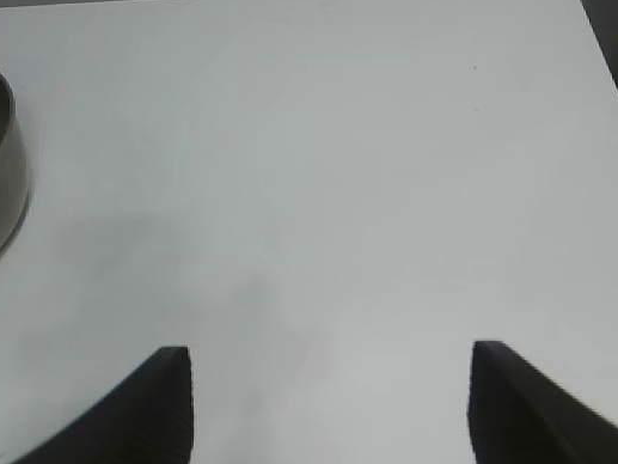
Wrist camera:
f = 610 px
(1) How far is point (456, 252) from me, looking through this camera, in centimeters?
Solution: Point (456, 252) lies at roughly 42.5 cm from the camera.
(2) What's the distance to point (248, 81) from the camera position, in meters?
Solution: From the lens, point (248, 81) is about 0.558 m away.
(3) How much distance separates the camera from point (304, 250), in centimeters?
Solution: In camera coordinates, point (304, 250) has a depth of 43.2 cm.
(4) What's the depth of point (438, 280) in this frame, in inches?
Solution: From where the picture was taken, point (438, 280) is about 16.2 in away.
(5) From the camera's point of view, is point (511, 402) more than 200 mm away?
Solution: no
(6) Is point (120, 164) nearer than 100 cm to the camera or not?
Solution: yes
